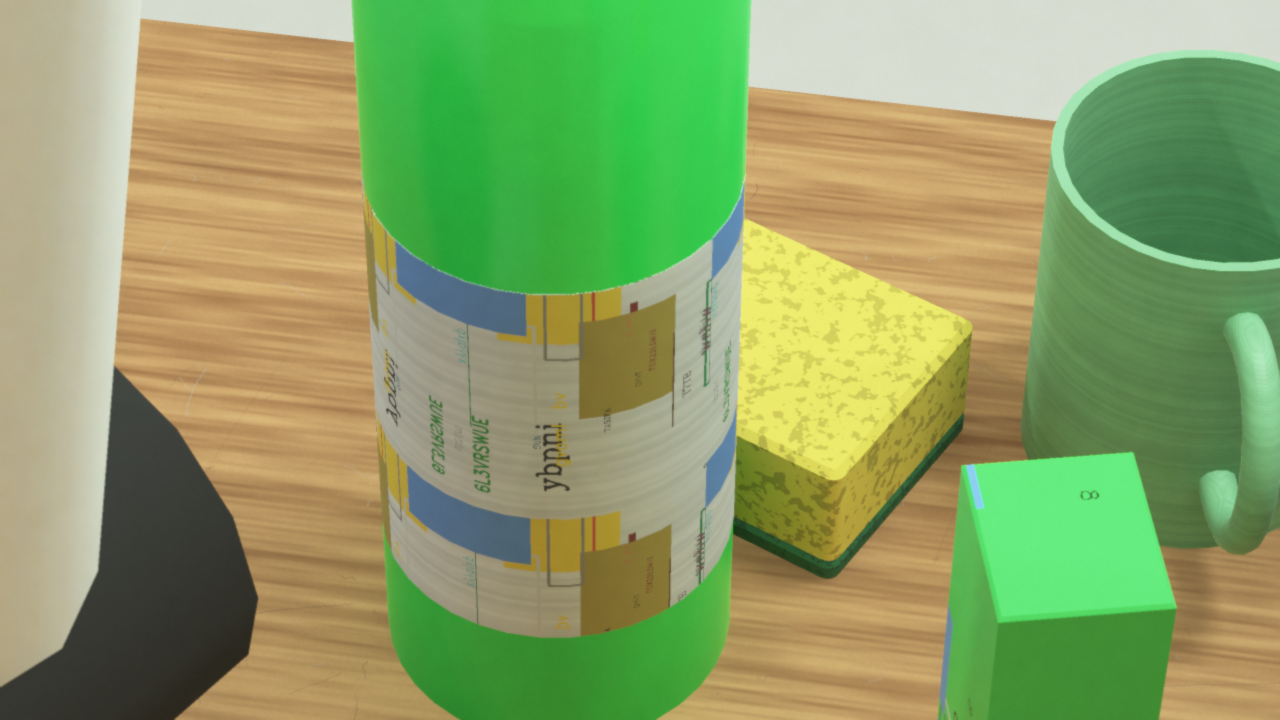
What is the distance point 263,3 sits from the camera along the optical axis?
2590mm

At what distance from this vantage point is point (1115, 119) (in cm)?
99.5

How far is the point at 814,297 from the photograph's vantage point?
1.01 m

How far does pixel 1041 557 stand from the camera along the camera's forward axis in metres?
0.76

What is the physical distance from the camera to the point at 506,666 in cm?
93.6

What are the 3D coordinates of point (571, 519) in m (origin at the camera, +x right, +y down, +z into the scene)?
(-0.016, 0.037, 0.897)

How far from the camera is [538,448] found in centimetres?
88.0

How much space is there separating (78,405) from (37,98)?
0.09 meters

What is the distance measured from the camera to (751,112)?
112.4 centimetres

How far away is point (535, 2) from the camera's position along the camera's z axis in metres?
0.79

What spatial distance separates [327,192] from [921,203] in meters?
0.17

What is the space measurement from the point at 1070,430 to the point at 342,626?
19.5cm

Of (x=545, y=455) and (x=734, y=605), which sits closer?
(x=545, y=455)

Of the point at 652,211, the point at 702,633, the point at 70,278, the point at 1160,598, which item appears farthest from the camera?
the point at 702,633

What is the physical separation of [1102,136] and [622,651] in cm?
19.0

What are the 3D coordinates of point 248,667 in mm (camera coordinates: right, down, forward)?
(-99, 78, 971)

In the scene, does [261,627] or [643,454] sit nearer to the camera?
[643,454]

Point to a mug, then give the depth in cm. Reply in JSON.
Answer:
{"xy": [1157, 314], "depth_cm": 94.7}
